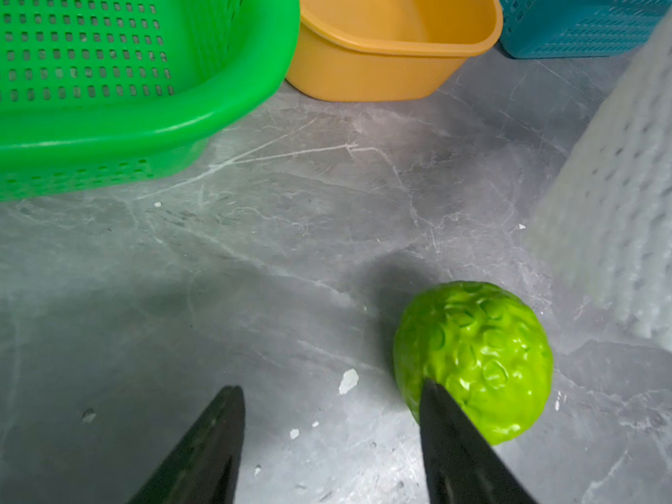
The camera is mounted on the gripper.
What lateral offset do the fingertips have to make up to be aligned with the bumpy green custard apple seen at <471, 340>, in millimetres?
right 56 millimetres
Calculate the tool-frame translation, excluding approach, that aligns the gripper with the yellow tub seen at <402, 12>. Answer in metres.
right 0.057 metres; up 0.104 metres
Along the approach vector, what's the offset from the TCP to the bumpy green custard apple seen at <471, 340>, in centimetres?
4.1 centimetres
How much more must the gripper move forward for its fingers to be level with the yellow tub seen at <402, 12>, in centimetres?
27.6 centimetres
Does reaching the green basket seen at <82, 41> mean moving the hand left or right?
left
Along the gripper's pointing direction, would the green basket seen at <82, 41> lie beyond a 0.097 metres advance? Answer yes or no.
yes
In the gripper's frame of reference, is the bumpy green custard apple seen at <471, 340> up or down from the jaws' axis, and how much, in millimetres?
down 21 millimetres
